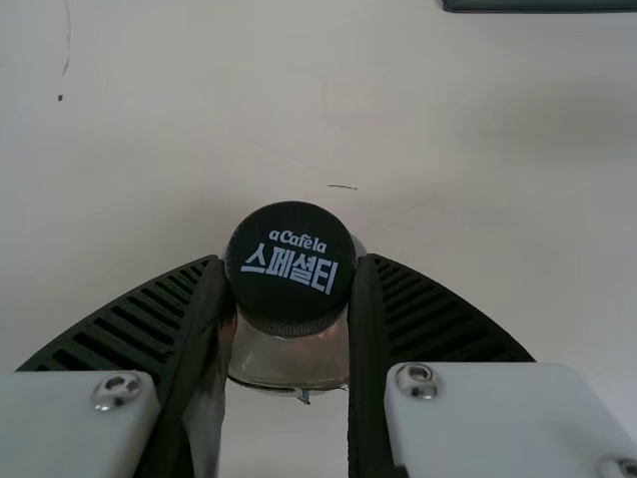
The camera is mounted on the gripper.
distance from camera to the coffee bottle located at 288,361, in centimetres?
~12.7cm
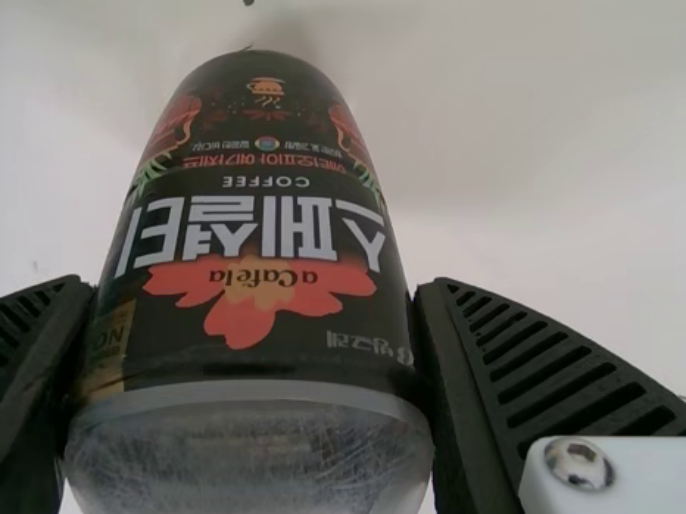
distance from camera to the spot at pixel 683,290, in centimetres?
~24.5cm
